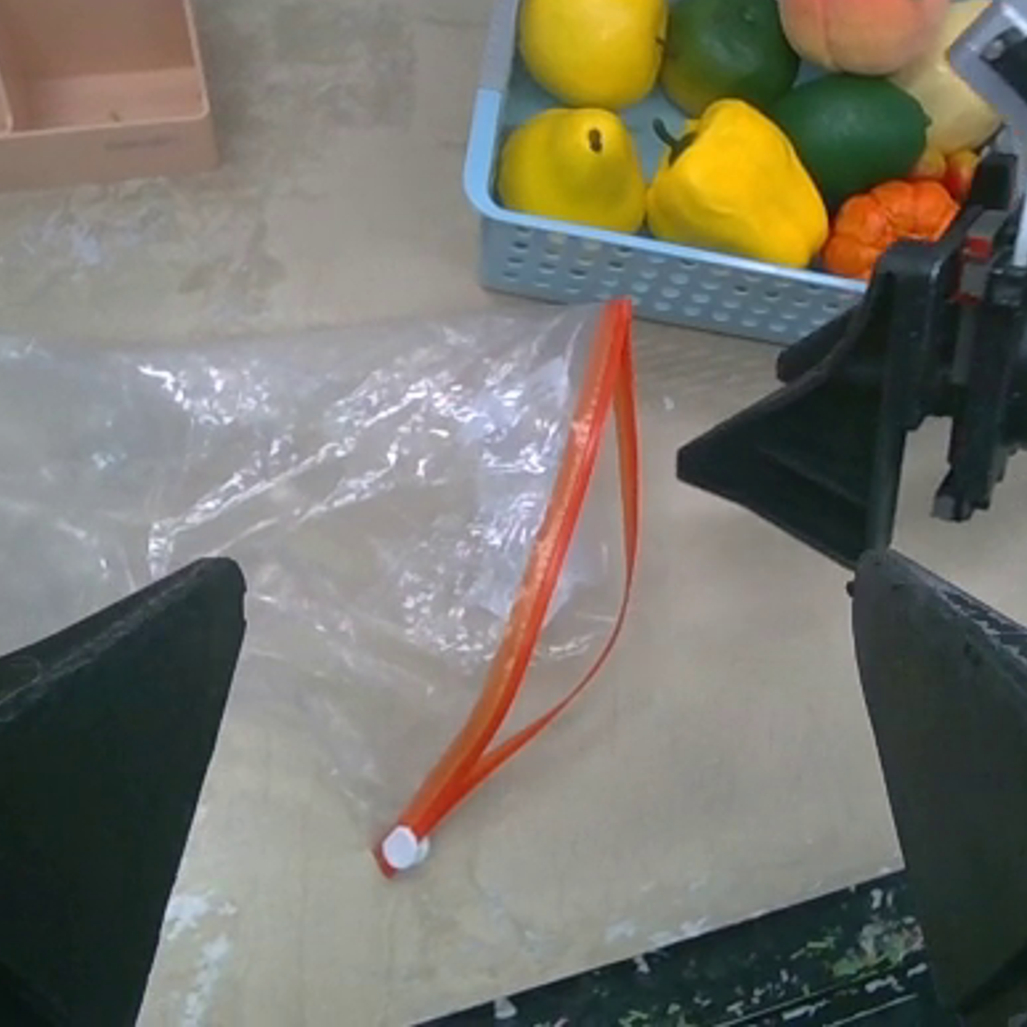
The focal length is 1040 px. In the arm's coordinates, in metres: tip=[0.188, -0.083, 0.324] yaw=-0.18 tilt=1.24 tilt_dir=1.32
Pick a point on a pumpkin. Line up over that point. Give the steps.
Pumpkin: pixel (898, 210)
Spot straight below the gripper: (427, 747)
Error right in the image ≈ 0.204 m
Error up in the image ≈ 0.238 m
Image right, in the arm's axes = (cos(yaw), sin(yaw)) = (cos(-0.18), sin(-0.18)) = (0.984, -0.179)
Image up, in the arm's axes = (-sin(yaw), cos(yaw)) = (0.179, 0.984)
Move = error right · image right + error up · image up = 0.204 · (0.984, -0.179) + 0.238 · (0.179, 0.984) = (0.243, 0.198) m
Goal = tip + move = (0.188, -0.083) + (0.243, 0.198) = (0.431, 0.115) m
Length of the move = √(0.243² + 0.198²) = 0.313 m
Lined up before the move (within 0.02 m)? 0.313 ≥ 0.02, so no
